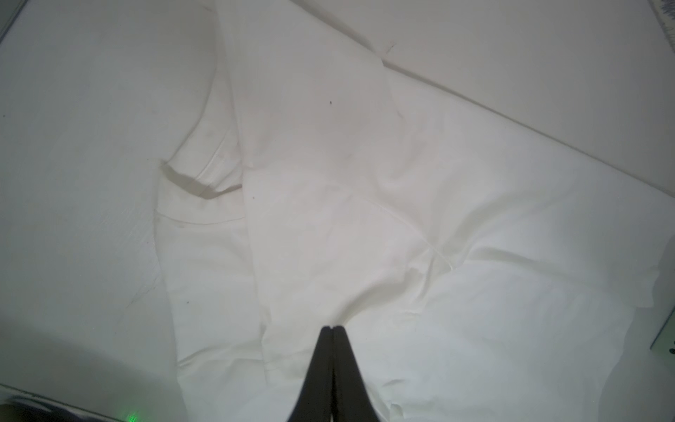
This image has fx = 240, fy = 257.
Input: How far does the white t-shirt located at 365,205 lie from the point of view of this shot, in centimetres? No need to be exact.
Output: 25 cm.
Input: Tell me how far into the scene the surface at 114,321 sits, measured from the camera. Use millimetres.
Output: 207 mm.
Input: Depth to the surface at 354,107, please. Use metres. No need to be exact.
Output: 0.23 m.
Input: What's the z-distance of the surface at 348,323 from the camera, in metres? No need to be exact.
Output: 0.26 m.
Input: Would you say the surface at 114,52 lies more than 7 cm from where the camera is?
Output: Yep.
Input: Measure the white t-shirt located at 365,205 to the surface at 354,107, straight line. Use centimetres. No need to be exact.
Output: 9 cm.
